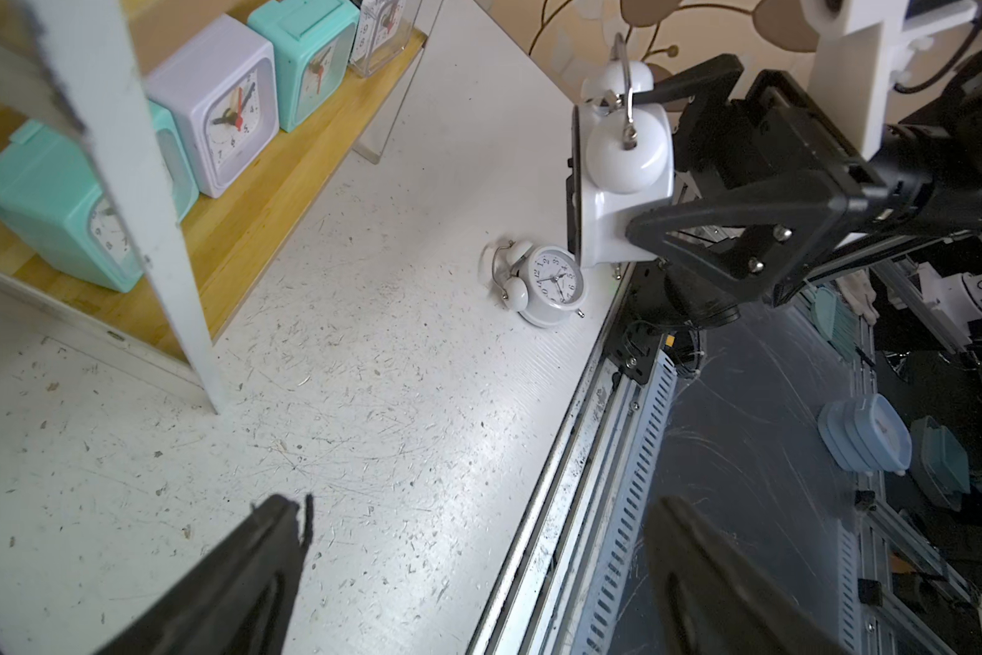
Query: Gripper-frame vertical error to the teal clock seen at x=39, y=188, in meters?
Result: up by 0.050m
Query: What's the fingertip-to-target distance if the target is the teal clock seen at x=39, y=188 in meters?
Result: 0.175m
